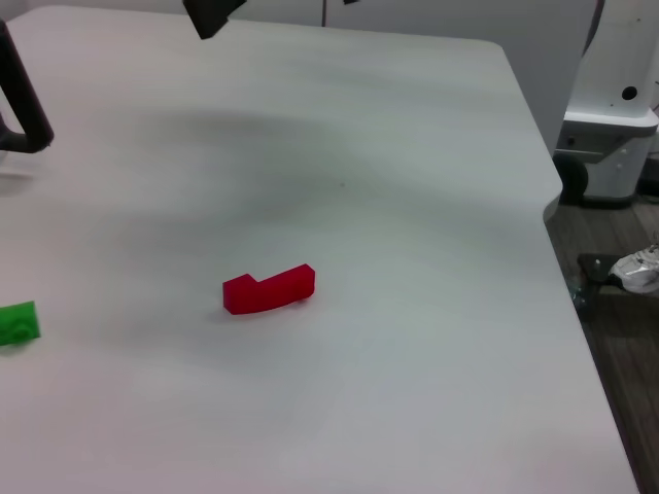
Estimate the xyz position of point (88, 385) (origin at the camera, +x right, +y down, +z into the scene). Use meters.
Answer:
(-0.104, 0.060, 0.281)

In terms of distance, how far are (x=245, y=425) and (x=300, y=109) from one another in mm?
359

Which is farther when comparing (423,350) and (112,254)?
(112,254)

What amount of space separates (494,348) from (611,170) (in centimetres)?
187.7

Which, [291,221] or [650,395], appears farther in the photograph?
[650,395]

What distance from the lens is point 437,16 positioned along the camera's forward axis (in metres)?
0.846

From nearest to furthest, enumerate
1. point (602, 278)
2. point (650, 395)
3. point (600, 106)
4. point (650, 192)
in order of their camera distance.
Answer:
point (650, 395), point (602, 278), point (600, 106), point (650, 192)

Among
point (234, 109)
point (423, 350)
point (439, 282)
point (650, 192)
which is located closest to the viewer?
point (423, 350)

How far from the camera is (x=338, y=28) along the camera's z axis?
2.801 ft

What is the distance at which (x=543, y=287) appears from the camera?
1.171 ft

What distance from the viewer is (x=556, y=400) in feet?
0.939

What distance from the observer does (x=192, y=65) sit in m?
0.650

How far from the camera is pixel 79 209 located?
404mm

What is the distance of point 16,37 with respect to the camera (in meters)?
0.699

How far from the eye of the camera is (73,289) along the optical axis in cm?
33.7

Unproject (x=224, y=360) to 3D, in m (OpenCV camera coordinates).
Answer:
(-0.046, 0.052, 0.297)

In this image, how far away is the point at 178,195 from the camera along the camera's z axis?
0.425 metres

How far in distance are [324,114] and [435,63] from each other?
0.669 ft

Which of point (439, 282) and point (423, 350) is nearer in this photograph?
point (423, 350)

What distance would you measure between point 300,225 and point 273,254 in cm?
3.6

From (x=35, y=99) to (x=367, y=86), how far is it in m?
0.319

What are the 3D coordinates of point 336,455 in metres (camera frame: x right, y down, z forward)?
(0.005, 0.083, 0.256)

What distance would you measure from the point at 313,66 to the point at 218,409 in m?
0.475
